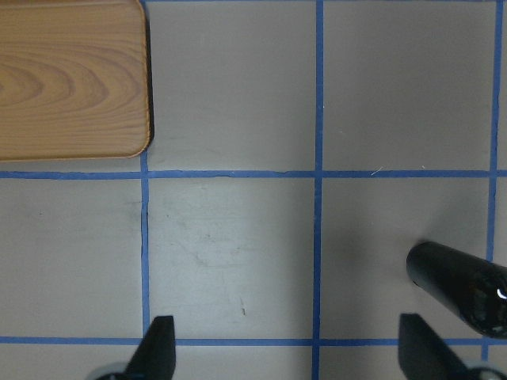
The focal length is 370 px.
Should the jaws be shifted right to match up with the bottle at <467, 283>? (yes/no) Yes
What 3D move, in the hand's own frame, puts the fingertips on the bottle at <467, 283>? Right 20.4 cm, down 5.9 cm, forward 20.7 cm
